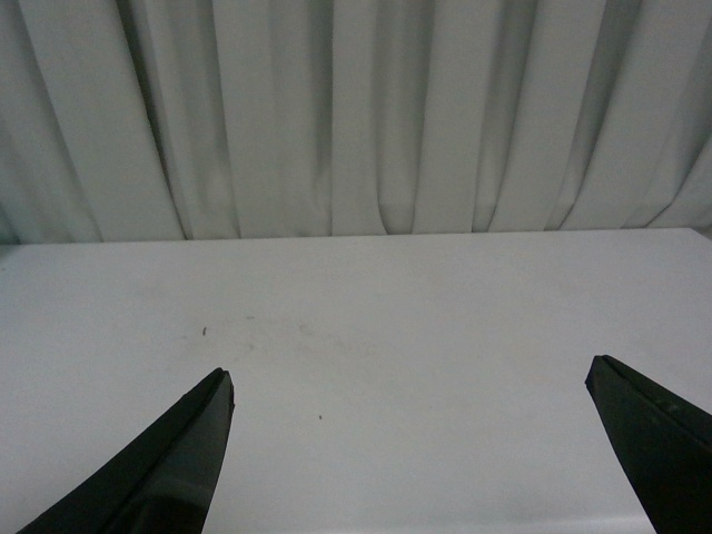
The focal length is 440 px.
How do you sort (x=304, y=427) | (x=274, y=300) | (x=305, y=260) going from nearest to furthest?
(x=304, y=427) < (x=274, y=300) < (x=305, y=260)

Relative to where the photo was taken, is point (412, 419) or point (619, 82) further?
point (619, 82)

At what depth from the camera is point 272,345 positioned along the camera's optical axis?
0.51 metres

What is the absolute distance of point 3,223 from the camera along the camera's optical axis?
0.64 metres

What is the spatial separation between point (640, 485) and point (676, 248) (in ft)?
2.58

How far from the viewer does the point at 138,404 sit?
1.430 feet

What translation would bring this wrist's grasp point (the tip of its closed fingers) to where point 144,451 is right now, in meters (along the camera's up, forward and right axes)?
(-0.008, -0.025, -0.044)

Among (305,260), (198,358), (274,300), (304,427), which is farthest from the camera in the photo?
(305,260)

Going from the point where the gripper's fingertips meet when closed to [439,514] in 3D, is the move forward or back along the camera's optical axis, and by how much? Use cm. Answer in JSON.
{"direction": "forward", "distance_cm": 23.8}

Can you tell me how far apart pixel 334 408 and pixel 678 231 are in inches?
27.35

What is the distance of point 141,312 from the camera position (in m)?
0.56

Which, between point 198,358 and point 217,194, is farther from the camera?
point 217,194

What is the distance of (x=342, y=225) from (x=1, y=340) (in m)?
0.45

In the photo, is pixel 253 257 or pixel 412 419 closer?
pixel 412 419

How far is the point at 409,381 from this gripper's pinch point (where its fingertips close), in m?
0.37

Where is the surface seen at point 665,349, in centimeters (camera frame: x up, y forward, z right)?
(-8.8, 49.8, 35.1)

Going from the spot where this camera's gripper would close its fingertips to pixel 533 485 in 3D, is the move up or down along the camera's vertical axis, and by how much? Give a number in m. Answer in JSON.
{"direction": "down", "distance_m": 0.152}

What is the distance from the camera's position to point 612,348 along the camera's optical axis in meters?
0.50

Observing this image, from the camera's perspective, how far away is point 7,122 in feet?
1.83

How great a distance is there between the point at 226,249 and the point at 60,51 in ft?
1.07

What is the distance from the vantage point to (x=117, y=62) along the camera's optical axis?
51.4cm

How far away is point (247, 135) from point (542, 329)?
442mm

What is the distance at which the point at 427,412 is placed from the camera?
42.5 centimetres

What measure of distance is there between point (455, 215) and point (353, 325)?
23.8 cm

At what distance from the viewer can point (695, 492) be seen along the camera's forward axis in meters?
0.07

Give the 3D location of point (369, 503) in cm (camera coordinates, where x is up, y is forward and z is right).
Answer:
(-18.2, 34.6, 1.1)

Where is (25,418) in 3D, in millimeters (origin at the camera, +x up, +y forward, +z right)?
(-141, 421, -318)
